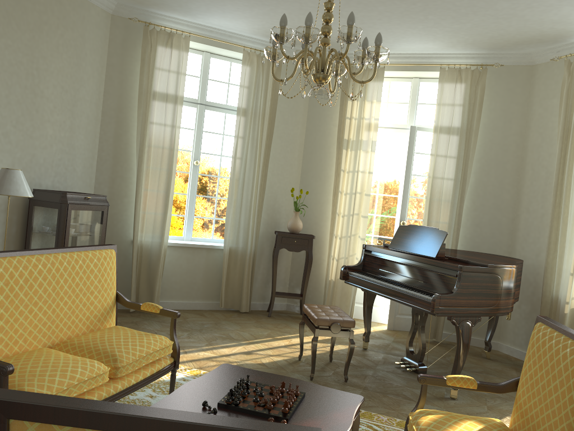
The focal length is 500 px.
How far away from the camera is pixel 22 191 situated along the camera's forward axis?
4.24 metres

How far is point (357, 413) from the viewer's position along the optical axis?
106 inches

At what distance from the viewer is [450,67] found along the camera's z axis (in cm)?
617

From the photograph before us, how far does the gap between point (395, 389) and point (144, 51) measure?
4.59 metres

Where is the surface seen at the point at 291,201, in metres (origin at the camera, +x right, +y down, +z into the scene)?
(0.07, -0.19, 6.98)

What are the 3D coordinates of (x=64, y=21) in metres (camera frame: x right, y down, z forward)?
(-2.33, -2.03, 5.20)

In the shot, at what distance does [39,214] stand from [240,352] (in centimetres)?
240

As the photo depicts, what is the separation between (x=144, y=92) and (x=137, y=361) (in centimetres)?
381

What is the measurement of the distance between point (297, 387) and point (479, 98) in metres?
4.72

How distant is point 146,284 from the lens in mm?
6034

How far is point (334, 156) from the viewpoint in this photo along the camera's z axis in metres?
6.84

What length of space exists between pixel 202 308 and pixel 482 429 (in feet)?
15.4

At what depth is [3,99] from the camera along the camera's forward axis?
4640mm

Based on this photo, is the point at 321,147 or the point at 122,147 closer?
the point at 122,147

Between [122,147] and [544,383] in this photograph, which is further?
[122,147]

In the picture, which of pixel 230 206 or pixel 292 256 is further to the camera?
pixel 292 256

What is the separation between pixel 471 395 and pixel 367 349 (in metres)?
1.33

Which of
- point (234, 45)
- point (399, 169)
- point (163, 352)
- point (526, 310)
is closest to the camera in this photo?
point (163, 352)

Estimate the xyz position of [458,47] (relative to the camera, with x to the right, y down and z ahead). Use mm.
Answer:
(2071, -2023, 6011)

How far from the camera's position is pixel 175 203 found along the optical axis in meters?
6.62

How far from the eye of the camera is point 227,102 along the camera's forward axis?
6.81 m

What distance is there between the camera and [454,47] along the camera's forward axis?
237 inches

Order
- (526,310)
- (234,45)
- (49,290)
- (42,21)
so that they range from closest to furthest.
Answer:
(49,290)
(42,21)
(526,310)
(234,45)
